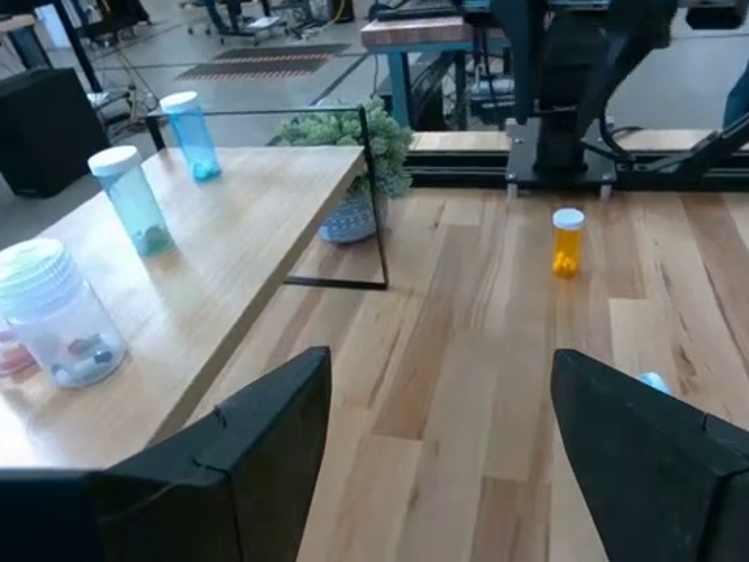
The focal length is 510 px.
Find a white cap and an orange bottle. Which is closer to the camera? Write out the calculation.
White cap: at (116, 158), depth ≈ 28.6 cm
Orange bottle: at (567, 219), depth ≈ 45.1 cm
Compare the depths: 28.6 < 45.1
Closer: white cap
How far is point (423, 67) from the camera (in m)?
1.923
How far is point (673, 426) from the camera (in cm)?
7.1
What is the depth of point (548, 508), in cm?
30.7
